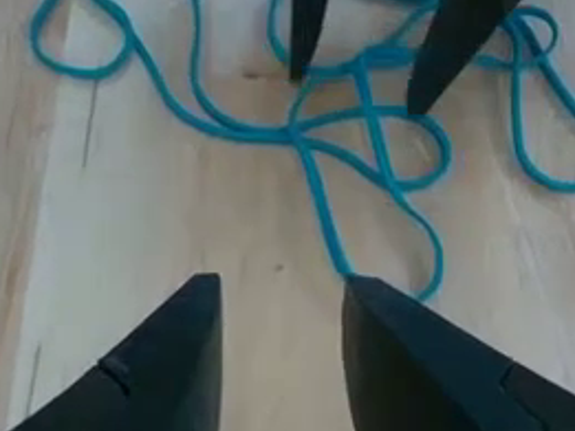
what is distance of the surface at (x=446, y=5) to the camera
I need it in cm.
around 19.8 centimeters
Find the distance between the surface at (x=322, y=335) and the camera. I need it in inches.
around 7.5 inches
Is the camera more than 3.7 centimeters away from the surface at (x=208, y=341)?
yes
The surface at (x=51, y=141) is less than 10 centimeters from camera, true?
no
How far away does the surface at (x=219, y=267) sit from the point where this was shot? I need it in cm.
around 19.4 centimeters
